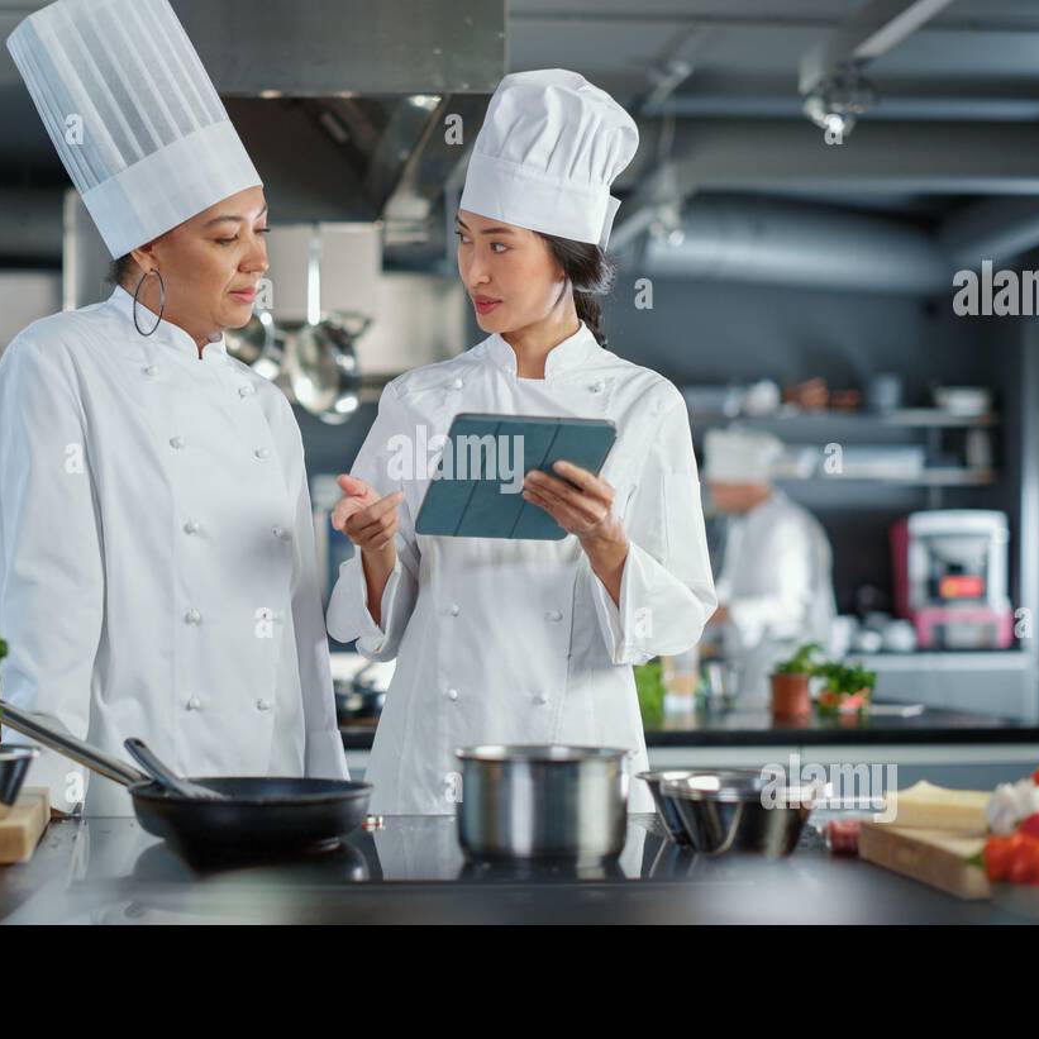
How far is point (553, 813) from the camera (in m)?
1.51
